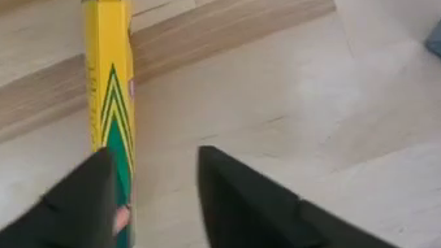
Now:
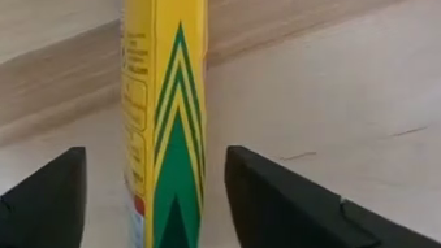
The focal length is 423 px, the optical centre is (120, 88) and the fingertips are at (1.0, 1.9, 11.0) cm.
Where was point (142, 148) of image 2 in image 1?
[95, 135]
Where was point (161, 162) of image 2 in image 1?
[106, 142]
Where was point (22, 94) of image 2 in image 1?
[23, 102]
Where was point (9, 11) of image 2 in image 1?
[13, 48]
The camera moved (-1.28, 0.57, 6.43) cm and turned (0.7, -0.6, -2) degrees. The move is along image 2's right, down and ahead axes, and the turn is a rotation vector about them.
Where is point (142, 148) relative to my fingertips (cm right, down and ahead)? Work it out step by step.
Match in image 1: (95, 135)
Lens distortion: small
With the camera's turn undone = (95, 135) rotated by (-0.7, 0.6, 2) degrees = (98, 139)
Shift in x = 98 - 142 = -44 px
Pixels from centre = 98 - 120 = -22 px
Depth = (focal length * move right - pixels from centre * move ahead) / shift = (423 * (-1.28) - (-22) * 6.43) / (-44) = (-541.44 - (-141.46)) / (-44) = -399.98 / (-44) = 9.1 cm
Right of the camera = (x - centre x) * depth / focal length = (142 - 120) * 9.1 / 423 = 0.5 cm
Down from the camera = (y - centre y) * depth / focal length = (148 - 88) * 9.1 / 423 = 1.3 cm
Offset = (right, down, depth) - fingertips = (0.5, 1.3, 9.1) - (1.0, 1.9, 11.0) = (-0.5, -0.6, -1.9) cm
Between the fingers? maybe
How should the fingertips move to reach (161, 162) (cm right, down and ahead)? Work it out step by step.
Match in image 1: (106, 142)
Lens distortion: small
With the camera's turn undone = (106, 142) rotated by (-0.7, 0.6, 2) degrees = (108, 147)
Shift in x = 108 - 161 = -53 px
Pixels from centre = 108 - 120 = -12 px
Depth = (focal length * move right - pixels from centre * move ahead) / shift = (423 * (-1.28) - (-12) * 6.43) / (-53) = (-541.44 - (-77.16)) / (-53) = -464.28 / (-53) = 8.8 cm
Right of the camera = (x - centre x) * depth / focal length = (161 - 120) * 8.8 / 423 = 0.9 cm
Down from the camera = (y - centre y) * depth / focal length = (162 - 88) * 8.8 / 423 = 1.5 cm
Offset = (right, down, depth) - fingertips = (0.9, 1.5, 8.8) - (1.0, 1.9, 11.0) = (-0.1, -0.4, -2.2) cm
Between the fingers? maybe
